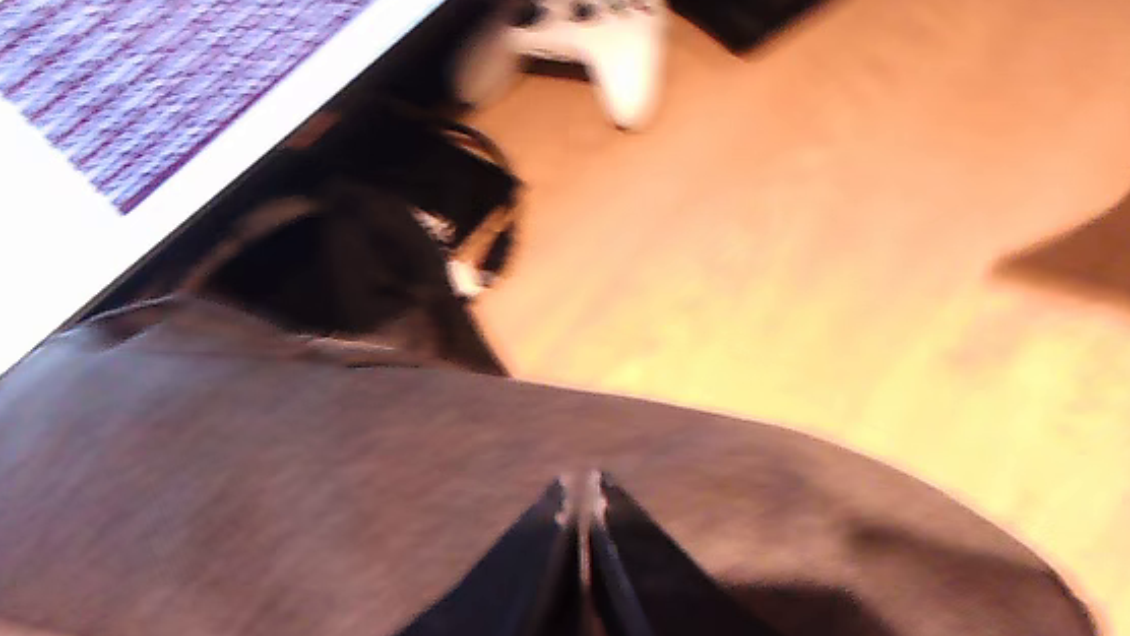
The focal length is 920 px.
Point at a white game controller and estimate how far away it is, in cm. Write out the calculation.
Position in the image: (598, 19)
Endpoints: (499, 15), (664, 41)
Apparent span = sqrt((664 - 499)^2 + (41 - 15)^2) = 167 px
Actual span ≈ 11.7 cm
Distance = focal length * actual span / apparent span = 920 * 11.7 / 167 = 64.5 cm
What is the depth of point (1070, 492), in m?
0.397
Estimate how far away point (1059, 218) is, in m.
0.471
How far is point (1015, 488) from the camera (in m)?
0.405
